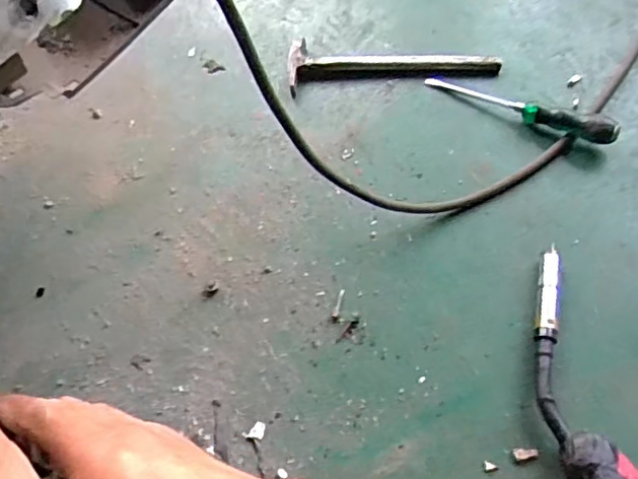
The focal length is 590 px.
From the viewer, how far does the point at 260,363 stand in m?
0.657

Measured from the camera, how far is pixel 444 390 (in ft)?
1.982

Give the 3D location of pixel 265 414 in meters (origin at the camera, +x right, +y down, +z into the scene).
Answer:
(-0.056, 0.185, 0.623)

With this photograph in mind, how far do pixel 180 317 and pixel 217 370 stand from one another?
88mm

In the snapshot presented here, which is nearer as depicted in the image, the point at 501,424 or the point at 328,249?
the point at 501,424

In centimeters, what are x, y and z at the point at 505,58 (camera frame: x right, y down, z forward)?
(27.9, -27.0, 87.1)

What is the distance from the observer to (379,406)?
0.605 metres

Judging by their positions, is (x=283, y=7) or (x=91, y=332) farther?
(x=283, y=7)

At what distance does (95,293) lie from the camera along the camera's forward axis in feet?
2.420

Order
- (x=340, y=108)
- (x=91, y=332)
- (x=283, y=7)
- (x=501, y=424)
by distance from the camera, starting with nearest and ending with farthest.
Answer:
(x=501, y=424), (x=91, y=332), (x=340, y=108), (x=283, y=7)

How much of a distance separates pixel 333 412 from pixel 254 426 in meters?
0.085

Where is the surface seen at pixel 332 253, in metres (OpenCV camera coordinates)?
(0.016, 0.017, 0.715)

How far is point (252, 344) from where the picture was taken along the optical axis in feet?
2.204

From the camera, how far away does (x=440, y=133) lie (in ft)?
2.649

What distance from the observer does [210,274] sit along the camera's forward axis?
2.396 feet

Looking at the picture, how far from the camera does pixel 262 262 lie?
2.371ft

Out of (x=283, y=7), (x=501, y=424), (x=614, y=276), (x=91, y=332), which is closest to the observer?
(x=501, y=424)

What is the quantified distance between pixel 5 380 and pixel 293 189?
0.408 metres

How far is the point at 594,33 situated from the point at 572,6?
0.068 m

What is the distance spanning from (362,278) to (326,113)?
11.13 inches

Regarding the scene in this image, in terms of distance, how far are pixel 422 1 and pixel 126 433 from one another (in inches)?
35.21

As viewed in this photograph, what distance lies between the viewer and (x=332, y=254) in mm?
714

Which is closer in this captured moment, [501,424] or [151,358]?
[501,424]
